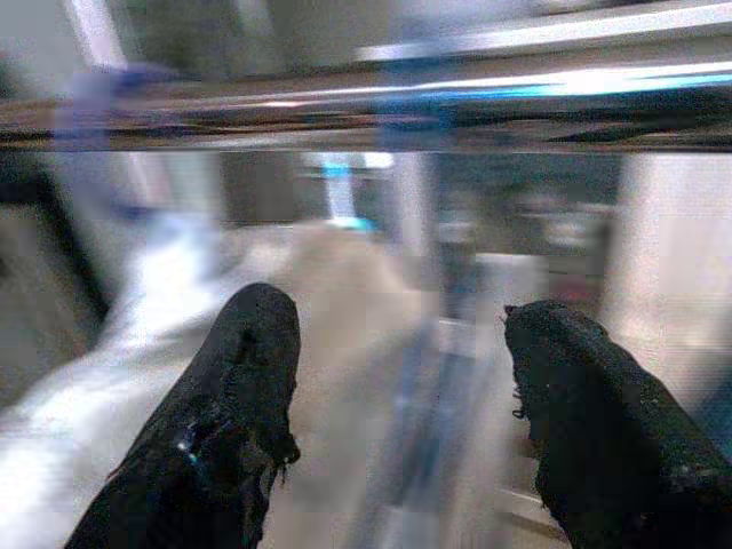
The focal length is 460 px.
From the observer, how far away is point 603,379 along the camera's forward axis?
2.68 inches

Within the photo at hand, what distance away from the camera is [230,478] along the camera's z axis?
0.205 ft

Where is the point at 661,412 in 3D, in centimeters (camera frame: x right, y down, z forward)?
(4.0, 1.9, 6.1)

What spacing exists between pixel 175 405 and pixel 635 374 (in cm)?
6.5

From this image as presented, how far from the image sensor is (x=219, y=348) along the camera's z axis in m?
0.070

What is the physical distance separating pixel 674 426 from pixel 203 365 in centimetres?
6.4

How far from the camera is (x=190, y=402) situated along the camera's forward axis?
61 mm

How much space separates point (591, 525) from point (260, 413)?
54 mm

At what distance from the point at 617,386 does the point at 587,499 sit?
0.059 ft

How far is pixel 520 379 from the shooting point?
0.094 m

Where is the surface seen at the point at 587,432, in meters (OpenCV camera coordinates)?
(0.033, 0.024, 0.068)

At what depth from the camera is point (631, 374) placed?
67 mm

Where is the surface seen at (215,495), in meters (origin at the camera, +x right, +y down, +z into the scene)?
(-0.020, 0.030, 0.061)

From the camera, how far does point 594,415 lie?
0.068 meters

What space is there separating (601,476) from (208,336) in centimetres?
6.3

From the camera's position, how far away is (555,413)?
0.078 m

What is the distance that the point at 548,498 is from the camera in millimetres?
83
